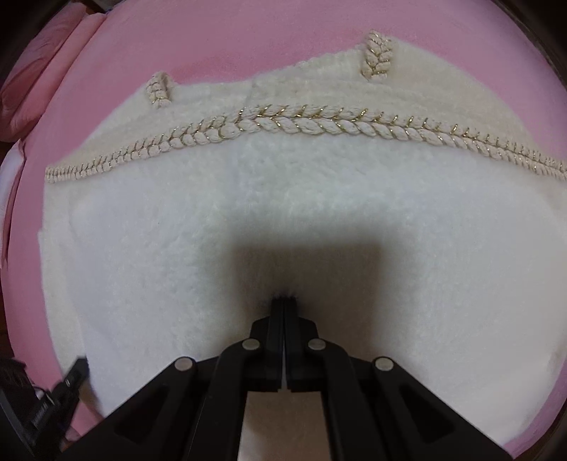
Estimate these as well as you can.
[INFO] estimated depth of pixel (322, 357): 7.3 cm.
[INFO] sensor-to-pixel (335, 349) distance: 7.7 cm.
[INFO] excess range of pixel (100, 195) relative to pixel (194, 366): 8.4 cm.
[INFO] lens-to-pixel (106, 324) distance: 15.5 cm.
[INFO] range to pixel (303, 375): 6.9 cm.
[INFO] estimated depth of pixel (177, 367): 6.5 cm.
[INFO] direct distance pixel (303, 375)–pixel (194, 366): 4.1 cm.
